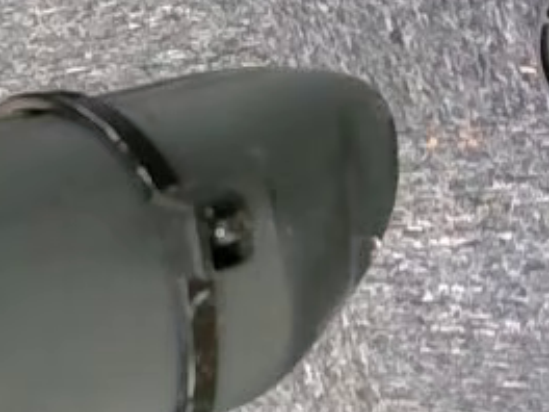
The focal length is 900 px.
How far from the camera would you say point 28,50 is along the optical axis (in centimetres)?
84.6

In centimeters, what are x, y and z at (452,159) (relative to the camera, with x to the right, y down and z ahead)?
(12.1, -3.4, 69.2)

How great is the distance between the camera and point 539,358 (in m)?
0.740

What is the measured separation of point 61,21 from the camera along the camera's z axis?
0.810m

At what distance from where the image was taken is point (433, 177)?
0.706 m

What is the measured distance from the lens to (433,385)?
80.5 centimetres

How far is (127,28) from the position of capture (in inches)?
30.57

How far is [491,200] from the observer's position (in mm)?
693

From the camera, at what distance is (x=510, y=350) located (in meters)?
0.749

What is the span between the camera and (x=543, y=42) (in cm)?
61.0

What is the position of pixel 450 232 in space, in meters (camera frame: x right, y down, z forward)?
(0.124, 0.019, 0.722)
